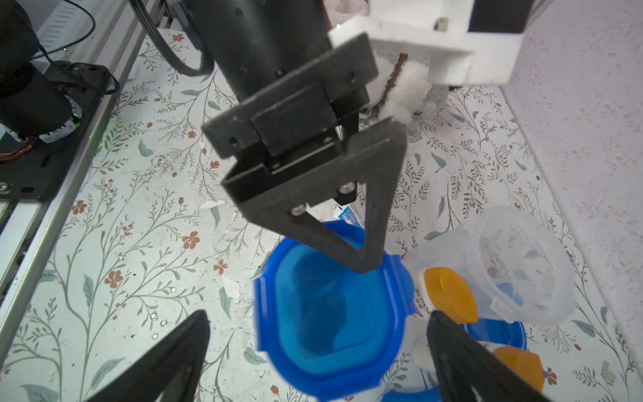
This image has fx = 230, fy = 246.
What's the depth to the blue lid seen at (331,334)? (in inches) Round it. 5 inches
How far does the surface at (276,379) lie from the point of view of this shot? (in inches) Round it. 9 inches
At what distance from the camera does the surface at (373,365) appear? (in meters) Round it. 0.12 meters
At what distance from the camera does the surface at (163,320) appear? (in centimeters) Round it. 23 centimeters
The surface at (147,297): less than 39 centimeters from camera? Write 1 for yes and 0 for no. 1
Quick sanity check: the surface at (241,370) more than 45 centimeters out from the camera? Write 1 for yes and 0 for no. 0
